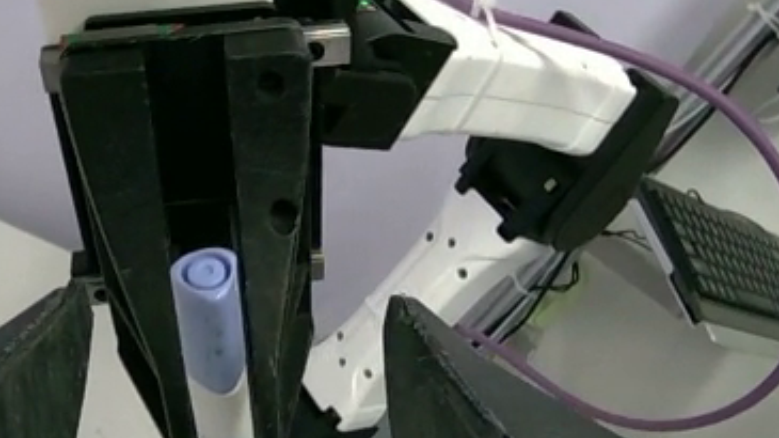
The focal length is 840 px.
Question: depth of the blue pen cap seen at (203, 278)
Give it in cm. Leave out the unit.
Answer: 15.1

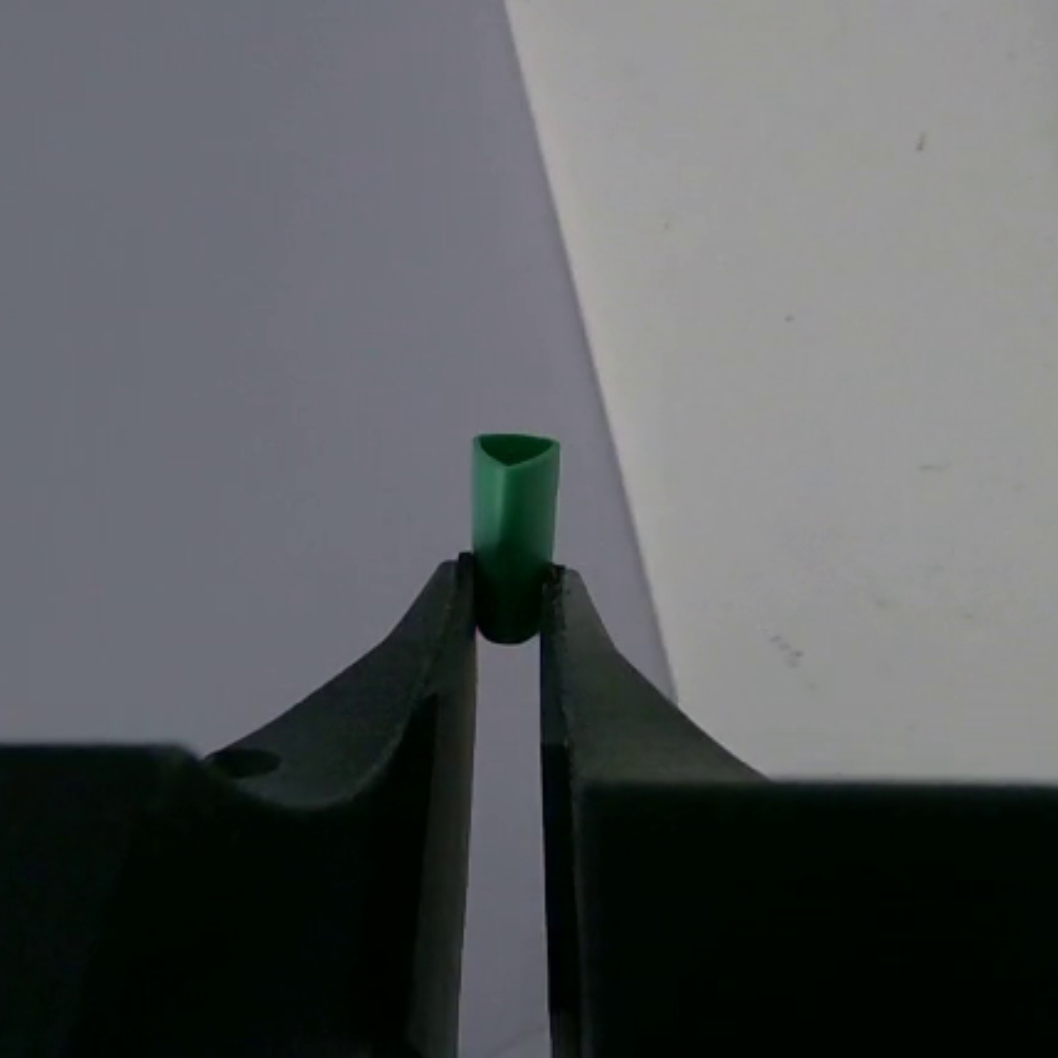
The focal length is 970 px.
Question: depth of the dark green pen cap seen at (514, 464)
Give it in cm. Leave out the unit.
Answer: 13.1

